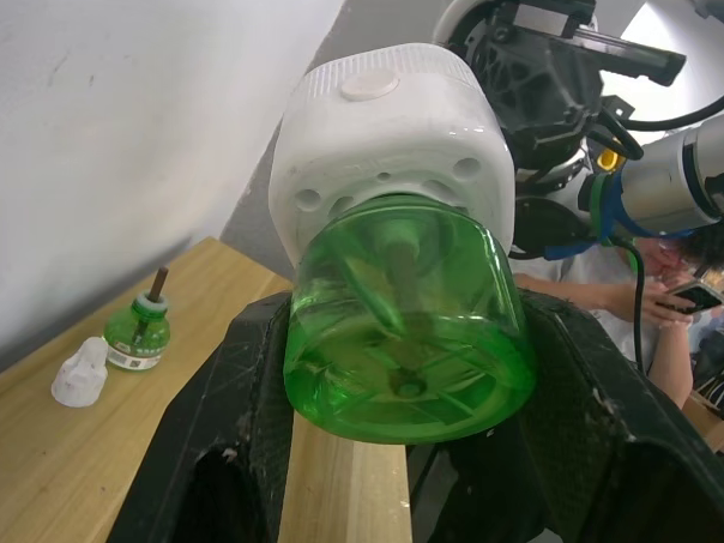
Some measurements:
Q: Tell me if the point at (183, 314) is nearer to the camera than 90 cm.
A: Yes
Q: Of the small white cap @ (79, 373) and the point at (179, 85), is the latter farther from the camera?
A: Yes
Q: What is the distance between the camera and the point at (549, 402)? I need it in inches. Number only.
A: 2.8
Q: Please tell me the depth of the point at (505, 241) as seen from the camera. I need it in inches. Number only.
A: 4.3
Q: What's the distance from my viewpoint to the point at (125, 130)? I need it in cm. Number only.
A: 31.1
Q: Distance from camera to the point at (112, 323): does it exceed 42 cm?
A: No
